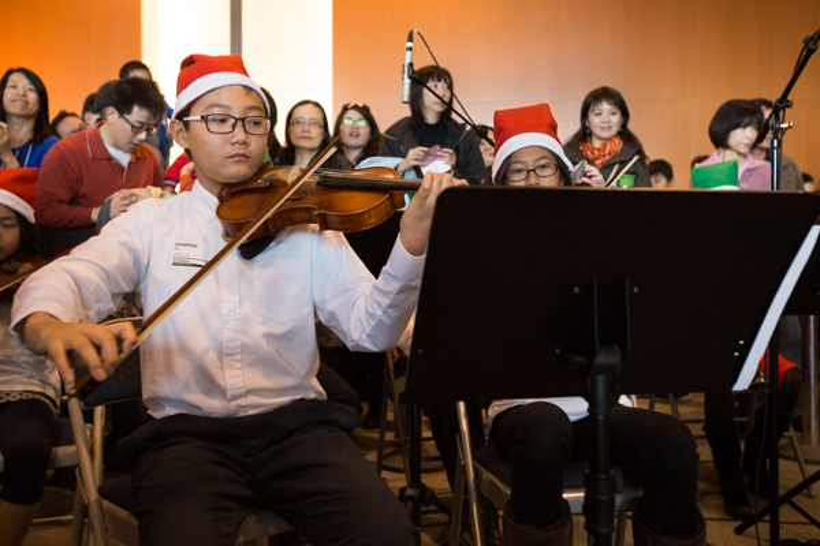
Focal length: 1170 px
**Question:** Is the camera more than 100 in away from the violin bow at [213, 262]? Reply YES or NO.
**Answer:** NO

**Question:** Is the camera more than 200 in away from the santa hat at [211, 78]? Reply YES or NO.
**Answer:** NO

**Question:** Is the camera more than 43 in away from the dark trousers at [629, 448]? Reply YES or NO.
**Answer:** YES

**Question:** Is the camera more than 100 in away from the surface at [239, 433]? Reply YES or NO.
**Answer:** NO

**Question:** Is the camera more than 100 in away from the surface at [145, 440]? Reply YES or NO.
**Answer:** NO

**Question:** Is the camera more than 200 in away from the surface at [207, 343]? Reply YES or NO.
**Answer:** NO

